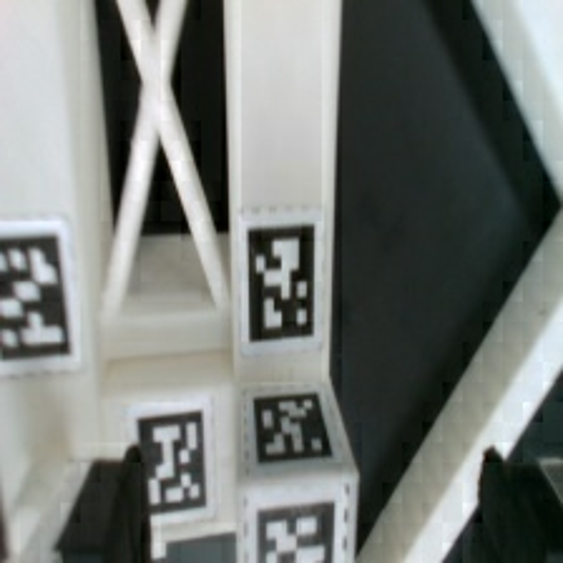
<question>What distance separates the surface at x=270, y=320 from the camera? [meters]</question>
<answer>0.117 metres.</answer>
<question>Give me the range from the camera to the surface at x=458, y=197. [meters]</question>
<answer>0.228 metres.</answer>
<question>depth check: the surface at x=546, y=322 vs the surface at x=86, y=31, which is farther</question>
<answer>The surface at x=546, y=322.</answer>
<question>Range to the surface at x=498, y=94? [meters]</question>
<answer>0.220 metres.</answer>
